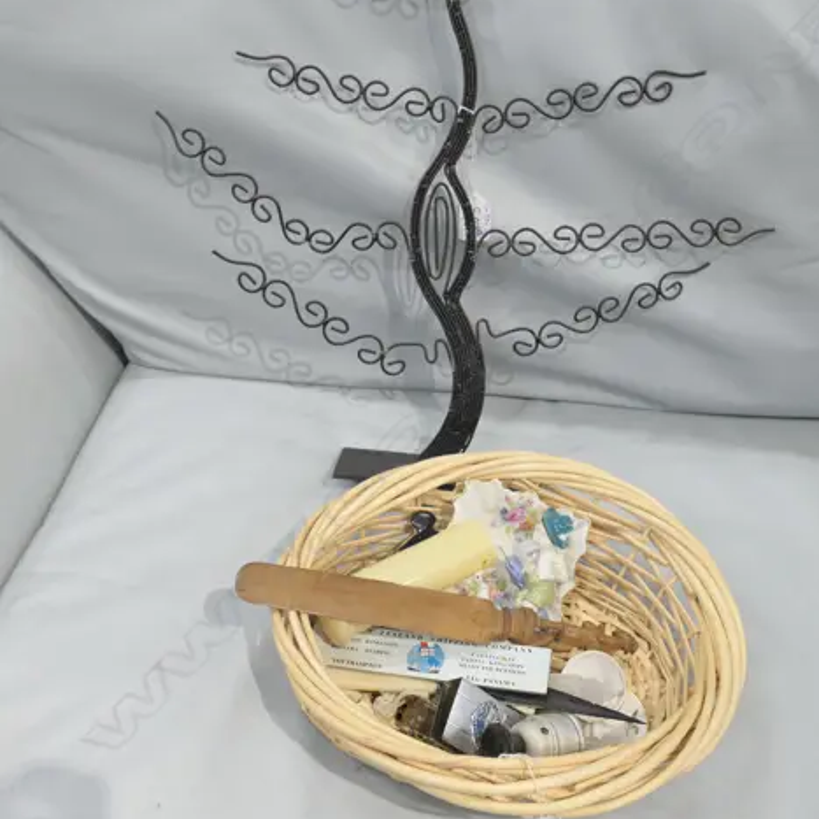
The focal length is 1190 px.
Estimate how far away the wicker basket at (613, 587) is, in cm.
83.3
